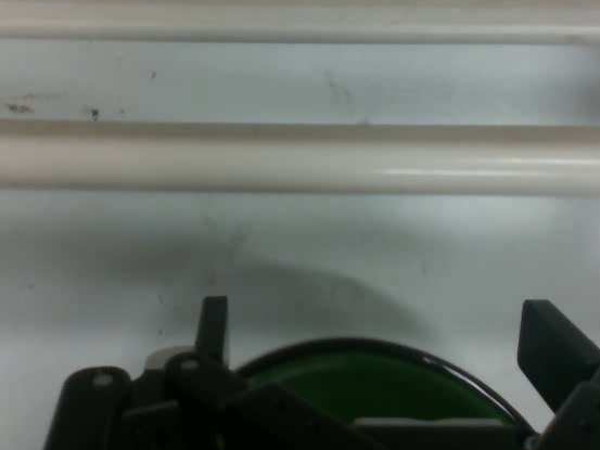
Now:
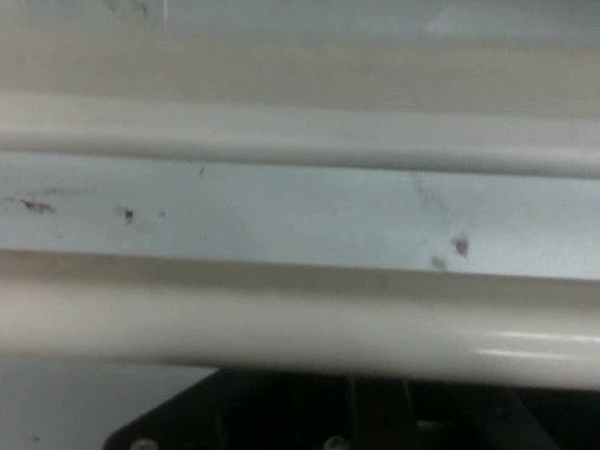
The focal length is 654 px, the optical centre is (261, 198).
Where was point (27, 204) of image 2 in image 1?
[11, 107]
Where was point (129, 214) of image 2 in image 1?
[95, 112]
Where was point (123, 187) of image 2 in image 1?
[88, 88]
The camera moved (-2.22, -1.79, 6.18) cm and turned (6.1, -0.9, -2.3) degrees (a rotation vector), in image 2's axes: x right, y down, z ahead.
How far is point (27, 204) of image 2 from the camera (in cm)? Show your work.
In image 1: (11, 107)
Lens distortion: small
With the camera's turn undone = (11, 107) rotated by (-6.1, 0.9, 2.3) degrees = (27, 168)
Parallax in y = 168 - 204 = -36 px
Pixels from centre = 168 - 198 = -30 px
Depth = (focal length × move down - pixels from centre × move ahead) / parallax = (654 × (-1.79) - (-30) × 6.18) / (-36) = (-1170.66 - (-185.4)) / (-36) = -985.26 / (-36) = 27.4 cm
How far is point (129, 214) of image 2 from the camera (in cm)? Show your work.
In image 1: (95, 112)
Lens distortion: small
With the camera's turn undone = (95, 112) rotated by (-6.1, 0.9, 2.3) degrees = (109, 176)
Parallax in y = 176 - 214 = -38 px
Pixels from centre = 176 - 198 = -22 px
Depth = (focal length × move down - pixels from centre × move ahead) / parallax = (654 × (-1.79) - (-22) × 6.18) / (-38) = (-1170.66 - (-135.96)) / (-38) = -1034.7 / (-38) = 27.2 cm
